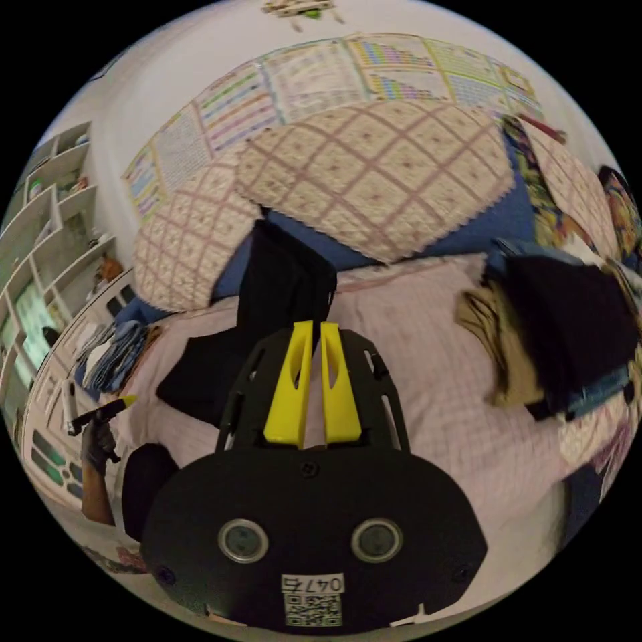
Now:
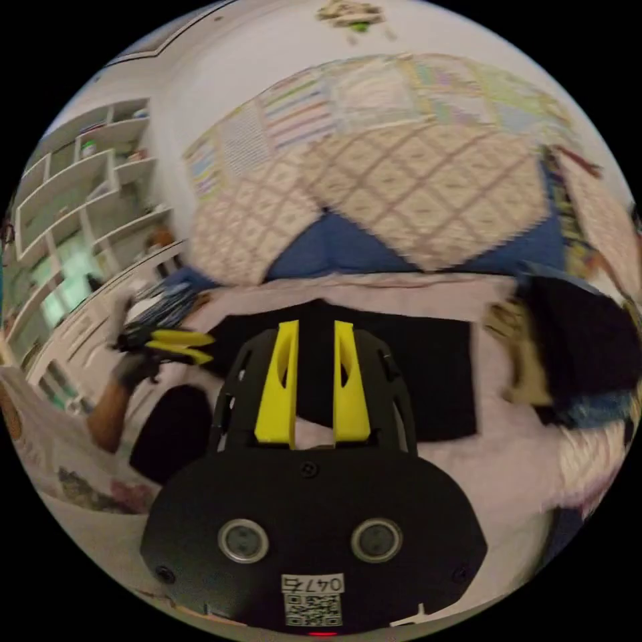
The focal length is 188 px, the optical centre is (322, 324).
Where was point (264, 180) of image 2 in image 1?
[199, 189]
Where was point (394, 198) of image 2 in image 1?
[342, 187]
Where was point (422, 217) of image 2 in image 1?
[375, 203]
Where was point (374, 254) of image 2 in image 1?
[325, 253]
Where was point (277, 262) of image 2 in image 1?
[221, 280]
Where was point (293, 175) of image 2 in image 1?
[230, 178]
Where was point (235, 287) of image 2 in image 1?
[184, 314]
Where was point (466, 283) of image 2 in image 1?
[431, 270]
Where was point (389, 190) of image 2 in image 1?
[336, 179]
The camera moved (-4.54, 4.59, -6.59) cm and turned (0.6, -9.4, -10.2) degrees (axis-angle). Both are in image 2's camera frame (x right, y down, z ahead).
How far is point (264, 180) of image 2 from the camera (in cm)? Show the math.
In image 1: (199, 189)
Lens distortion: too large to triangulate
Depth by eye ≈ 72.6 cm
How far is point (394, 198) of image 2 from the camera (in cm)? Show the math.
In image 1: (342, 187)
Lens distortion: too large to triangulate
Depth by eye ≈ 53.9 cm
